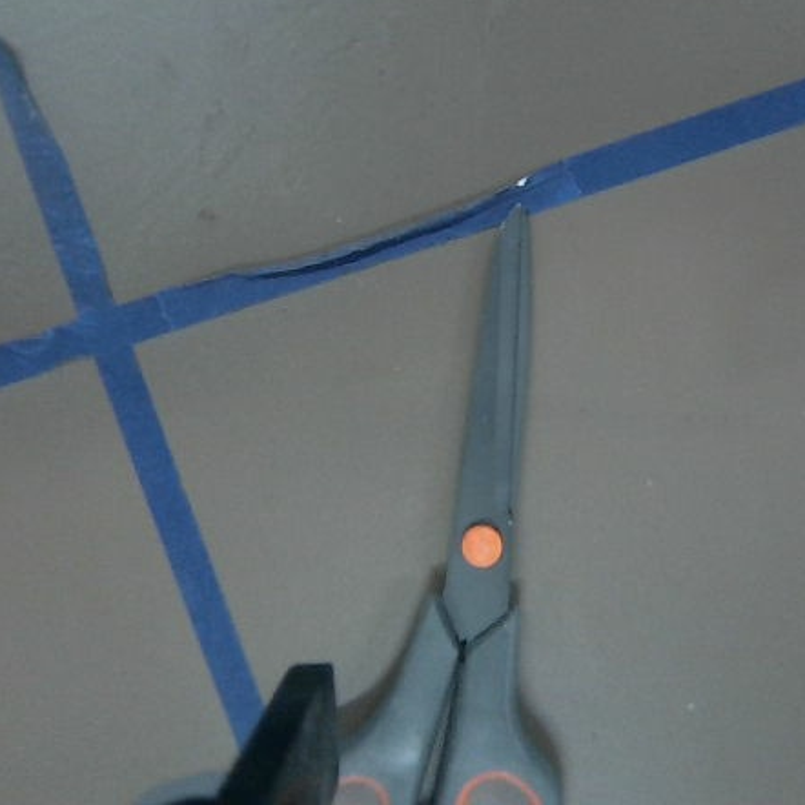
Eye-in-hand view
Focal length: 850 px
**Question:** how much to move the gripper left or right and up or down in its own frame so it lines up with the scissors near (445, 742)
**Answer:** 3.2 centimetres left, 3.9 centimetres down

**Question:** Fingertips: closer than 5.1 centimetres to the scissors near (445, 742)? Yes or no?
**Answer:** No

